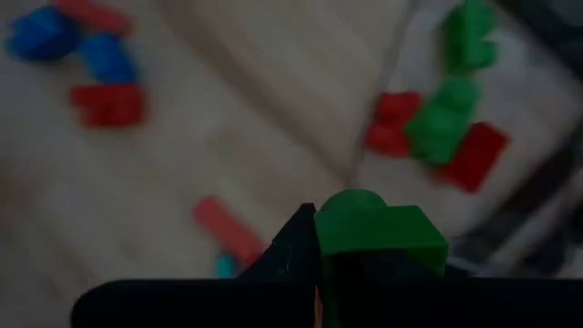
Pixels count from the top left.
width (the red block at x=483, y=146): 35 mm.
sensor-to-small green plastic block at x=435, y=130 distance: 253 mm.
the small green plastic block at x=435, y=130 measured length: 83 mm.
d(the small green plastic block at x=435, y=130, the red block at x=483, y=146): 59 mm.
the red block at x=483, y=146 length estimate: 63 mm.
